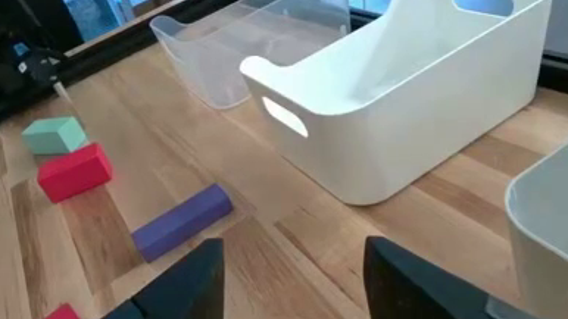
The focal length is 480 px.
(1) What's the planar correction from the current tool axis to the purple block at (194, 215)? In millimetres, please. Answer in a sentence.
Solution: In the gripper's frame, pointing the fingers straight at the purple block at (194, 215) calls for a shift of 55 millimetres left and 96 millimetres down.
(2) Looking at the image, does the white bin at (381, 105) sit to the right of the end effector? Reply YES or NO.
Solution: YES.
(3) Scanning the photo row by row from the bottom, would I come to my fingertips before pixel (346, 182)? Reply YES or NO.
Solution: YES.
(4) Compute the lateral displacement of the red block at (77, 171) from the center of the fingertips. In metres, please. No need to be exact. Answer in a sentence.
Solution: The lateral move that lines the hand up with the red block at (77, 171) is 0.18 metres left.
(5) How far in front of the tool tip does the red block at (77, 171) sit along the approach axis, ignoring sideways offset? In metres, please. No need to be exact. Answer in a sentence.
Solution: Along the gripper's pointing direction, the red block at (77, 171) lies ahead of the fingertips by 0.32 metres.
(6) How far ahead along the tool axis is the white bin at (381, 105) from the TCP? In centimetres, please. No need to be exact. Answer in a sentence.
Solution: Looking down the gripper's axis, the fingertips are behind the white bin at (381, 105) by 17 centimetres.
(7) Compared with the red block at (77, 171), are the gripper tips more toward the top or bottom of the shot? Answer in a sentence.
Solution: The gripper tips are closer to the bottom edge than the red block at (77, 171).
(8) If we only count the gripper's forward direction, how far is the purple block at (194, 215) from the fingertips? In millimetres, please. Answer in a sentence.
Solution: Only counting the approach direction, the purple block at (194, 215) is forward of the fingertip plane by 223 millimetres.
